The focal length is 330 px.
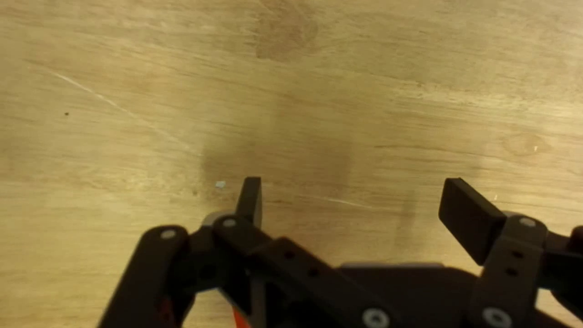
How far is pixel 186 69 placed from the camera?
161 millimetres

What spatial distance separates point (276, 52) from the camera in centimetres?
16.4

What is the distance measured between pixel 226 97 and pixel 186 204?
6.2cm

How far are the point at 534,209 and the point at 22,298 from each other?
1.020 ft

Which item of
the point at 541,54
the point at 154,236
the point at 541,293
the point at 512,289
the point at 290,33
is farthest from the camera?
the point at 541,293

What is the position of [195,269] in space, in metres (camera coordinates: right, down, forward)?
(-0.033, 0.035, 0.111)

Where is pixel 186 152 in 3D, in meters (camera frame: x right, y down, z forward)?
(-0.055, -0.007, 0.173)

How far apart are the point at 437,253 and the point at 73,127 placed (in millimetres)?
220

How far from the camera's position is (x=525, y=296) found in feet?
0.243

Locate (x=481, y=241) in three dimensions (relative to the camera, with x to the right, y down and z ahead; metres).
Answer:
(0.073, 0.029, 0.129)

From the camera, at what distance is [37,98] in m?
0.156

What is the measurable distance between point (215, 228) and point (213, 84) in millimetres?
83

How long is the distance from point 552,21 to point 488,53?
38 mm

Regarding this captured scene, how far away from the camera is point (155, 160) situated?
172 mm

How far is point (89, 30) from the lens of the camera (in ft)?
0.493

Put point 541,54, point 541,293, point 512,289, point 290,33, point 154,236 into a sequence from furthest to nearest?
1. point 541,293
2. point 541,54
3. point 290,33
4. point 154,236
5. point 512,289

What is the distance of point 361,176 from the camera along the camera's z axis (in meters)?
0.191

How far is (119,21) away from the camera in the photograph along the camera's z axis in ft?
0.494

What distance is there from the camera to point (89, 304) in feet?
0.632

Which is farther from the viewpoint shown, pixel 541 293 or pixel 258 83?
pixel 541 293

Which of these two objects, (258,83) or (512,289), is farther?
(258,83)

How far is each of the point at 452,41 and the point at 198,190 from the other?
15.6 cm

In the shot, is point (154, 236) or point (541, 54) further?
point (541, 54)
